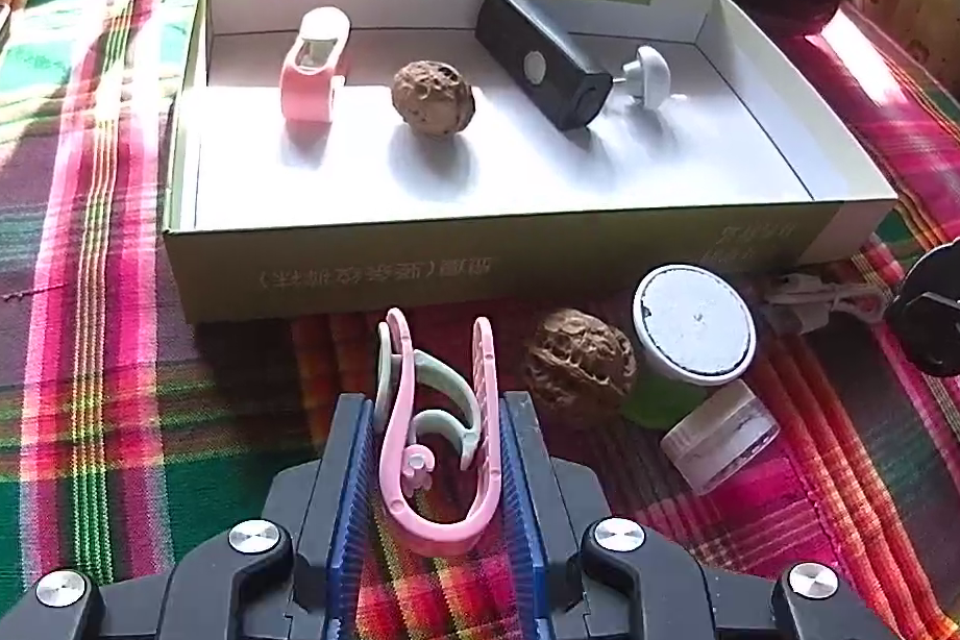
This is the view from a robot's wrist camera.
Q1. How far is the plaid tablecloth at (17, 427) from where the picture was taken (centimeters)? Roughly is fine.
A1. 14 centimeters.

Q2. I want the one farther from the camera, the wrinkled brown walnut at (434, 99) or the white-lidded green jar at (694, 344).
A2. The wrinkled brown walnut.

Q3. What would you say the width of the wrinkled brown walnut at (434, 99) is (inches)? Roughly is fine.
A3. 1 inch.

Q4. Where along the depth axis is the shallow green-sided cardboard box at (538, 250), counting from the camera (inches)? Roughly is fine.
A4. 6 inches.

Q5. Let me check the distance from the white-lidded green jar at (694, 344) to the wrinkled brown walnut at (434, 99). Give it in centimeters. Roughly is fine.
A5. 11 centimeters.

